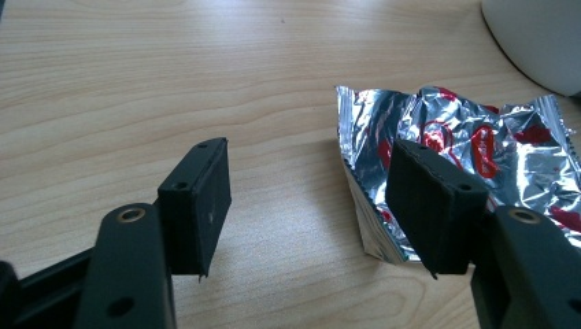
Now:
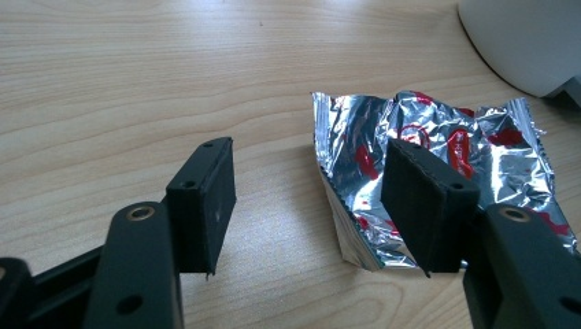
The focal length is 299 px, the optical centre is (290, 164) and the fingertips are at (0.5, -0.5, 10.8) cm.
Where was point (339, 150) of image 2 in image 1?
[362, 144]
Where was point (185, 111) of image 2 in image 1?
[209, 104]
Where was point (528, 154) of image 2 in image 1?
[556, 152]
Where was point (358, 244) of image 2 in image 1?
[381, 237]
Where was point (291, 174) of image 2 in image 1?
[313, 167]
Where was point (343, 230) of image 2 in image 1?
[365, 223]
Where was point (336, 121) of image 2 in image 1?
[359, 115]
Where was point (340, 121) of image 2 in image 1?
[363, 115]
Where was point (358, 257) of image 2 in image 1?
[381, 250]
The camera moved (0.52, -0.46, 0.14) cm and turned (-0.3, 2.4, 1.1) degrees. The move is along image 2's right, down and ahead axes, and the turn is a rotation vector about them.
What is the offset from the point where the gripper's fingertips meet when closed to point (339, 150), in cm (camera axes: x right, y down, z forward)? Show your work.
Same point in image 1: (362, 144)
Lens distortion: small
With the camera's turn undone = (362, 144) rotated by (0.3, -2.4, -1.1) degrees = (348, 141)
Shift in x = 348 − 339 = 9 px, too small to triangulate
Estimated depth ≈ 14.8 cm
Right of the camera = (x − centre x) × depth / focal length = (339 − 290) × 14.8 / 299 = 2.4 cm
Down from the camera = (y − centre y) × depth / focal length = (150 − 164) × 14.8 / 299 = -0.7 cm
From the fingertips = (right, down, depth) − fingertips = (2.4, -0.7, 14.8) − (0.5, -0.5, 10.8) = (1.9, -0.2, 4.0) cm
Would the fingertips close on that exact spot? no
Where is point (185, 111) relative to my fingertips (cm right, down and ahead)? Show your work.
Same point in image 1: (209, 104)
Lens distortion: small
With the camera's turn undone = (209, 104) rotated by (0.3, -2.4, -1.1) degrees = (194, 103)
Shift in x = 194 − 185 = 9 px, too small to triangulate
Estimated depth ≈ 17.1 cm
Right of the camera = (x − centre x) × depth / focal length = (185 − 290) × 17.1 / 299 = -6.0 cm
Down from the camera = (y − centre y) × depth / focal length = (111 − 164) × 17.1 / 299 = -3.0 cm
From the fingertips = (right, down, depth) − fingertips = (-6.0, -3.0, 17.1) − (0.5, -0.5, 10.8) = (-6.5, -2.5, 6.3) cm
Would the fingertips close on that exact spot? no
